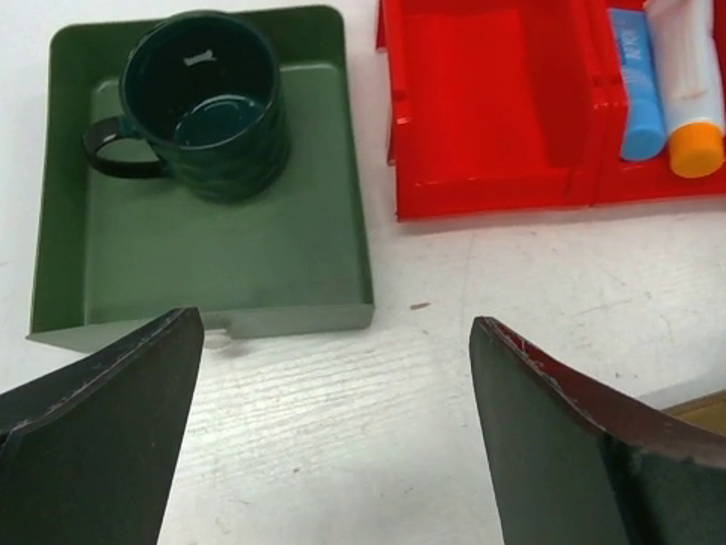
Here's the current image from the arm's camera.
> Point to the blue toothpaste tube.
(637,83)
> At which pixel can you see a dark green mug, and how far away, in cm?
(204,101), 39.4 cm
> Locate the orange cap and estimate the distance from the camera (cm).
(698,151), 32.9 cm
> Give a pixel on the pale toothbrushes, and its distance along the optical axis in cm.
No pale toothbrushes in view, so I can't say.
